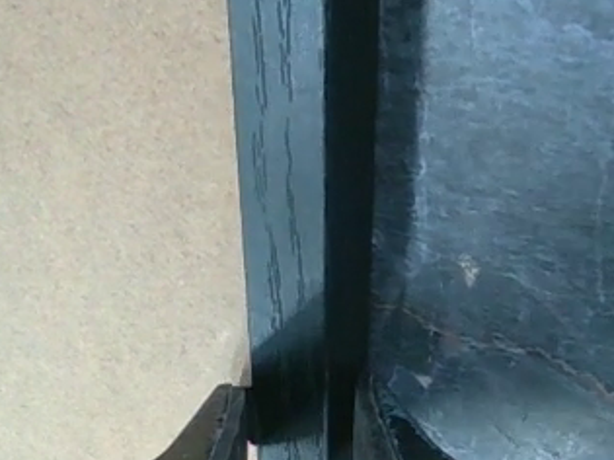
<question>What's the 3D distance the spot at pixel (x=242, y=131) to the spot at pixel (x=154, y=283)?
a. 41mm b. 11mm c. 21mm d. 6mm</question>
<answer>a</answer>
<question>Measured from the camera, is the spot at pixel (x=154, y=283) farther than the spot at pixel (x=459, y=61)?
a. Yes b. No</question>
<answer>a</answer>
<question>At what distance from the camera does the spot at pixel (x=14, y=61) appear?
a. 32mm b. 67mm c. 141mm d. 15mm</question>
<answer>c</answer>
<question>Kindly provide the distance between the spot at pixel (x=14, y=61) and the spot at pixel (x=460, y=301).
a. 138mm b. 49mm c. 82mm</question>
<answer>c</answer>
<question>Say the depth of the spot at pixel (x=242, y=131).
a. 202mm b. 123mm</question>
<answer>b</answer>
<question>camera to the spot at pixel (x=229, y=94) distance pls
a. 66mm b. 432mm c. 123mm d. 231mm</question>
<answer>c</answer>
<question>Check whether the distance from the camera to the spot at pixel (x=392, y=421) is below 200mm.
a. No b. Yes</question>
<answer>b</answer>
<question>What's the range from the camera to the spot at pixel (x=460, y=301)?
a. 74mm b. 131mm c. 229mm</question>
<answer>b</answer>
